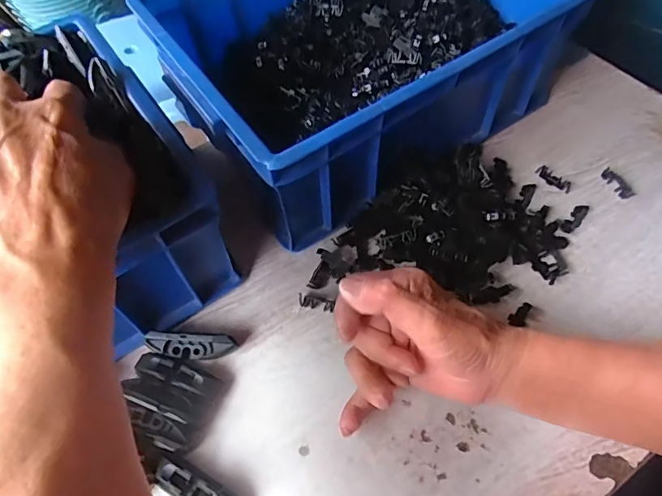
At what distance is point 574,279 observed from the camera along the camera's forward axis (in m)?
0.400

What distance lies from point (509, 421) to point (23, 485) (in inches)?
11.62

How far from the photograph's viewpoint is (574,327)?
37.9cm

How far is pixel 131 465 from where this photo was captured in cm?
20.1

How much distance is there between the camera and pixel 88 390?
0.644 feet

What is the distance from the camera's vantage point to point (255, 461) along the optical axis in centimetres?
33.6

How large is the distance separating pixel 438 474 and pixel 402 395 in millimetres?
58

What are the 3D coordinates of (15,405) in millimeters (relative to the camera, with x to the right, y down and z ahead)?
(-121, 61, 182)

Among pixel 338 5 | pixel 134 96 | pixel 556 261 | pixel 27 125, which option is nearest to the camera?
pixel 27 125

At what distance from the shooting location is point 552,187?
1.477ft

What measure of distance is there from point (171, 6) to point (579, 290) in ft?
1.490

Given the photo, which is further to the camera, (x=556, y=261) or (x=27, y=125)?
(x=556, y=261)

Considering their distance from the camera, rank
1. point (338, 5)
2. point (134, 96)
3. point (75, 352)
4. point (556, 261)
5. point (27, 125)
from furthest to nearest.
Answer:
point (338, 5)
point (556, 261)
point (134, 96)
point (27, 125)
point (75, 352)

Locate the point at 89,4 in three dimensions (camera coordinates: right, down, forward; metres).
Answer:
(-0.624, -0.630, 1.222)

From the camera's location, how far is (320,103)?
44.5 cm

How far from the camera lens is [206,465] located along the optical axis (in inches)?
13.23

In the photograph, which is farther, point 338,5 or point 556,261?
point 338,5

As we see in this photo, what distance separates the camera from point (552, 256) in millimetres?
408

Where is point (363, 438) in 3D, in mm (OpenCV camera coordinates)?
(23, 137, 340)

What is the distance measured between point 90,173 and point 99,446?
138 millimetres

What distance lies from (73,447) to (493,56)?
0.376 meters

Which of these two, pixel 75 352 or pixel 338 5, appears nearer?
pixel 75 352

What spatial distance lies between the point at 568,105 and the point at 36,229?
50.9 cm
